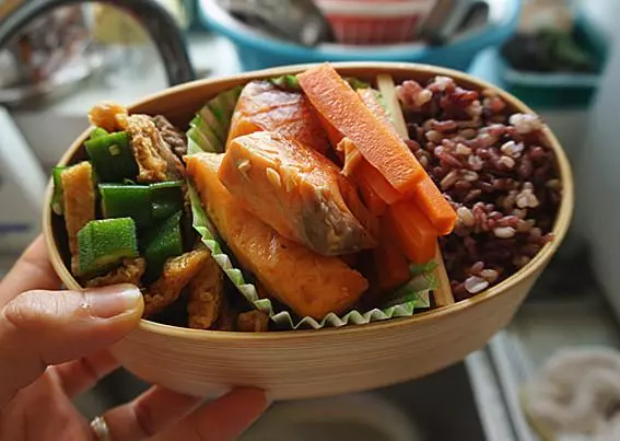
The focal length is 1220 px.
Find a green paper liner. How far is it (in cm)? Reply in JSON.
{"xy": [288, 318], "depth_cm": 40.9}
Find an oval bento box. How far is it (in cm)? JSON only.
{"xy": [318, 347], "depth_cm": 41.4}
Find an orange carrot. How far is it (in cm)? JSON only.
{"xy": [425, 185], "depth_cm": 40.8}
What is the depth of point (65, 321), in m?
0.40
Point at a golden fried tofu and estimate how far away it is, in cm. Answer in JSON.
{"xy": [78, 200], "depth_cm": 42.2}
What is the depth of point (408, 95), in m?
0.46
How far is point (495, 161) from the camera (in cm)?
44.0
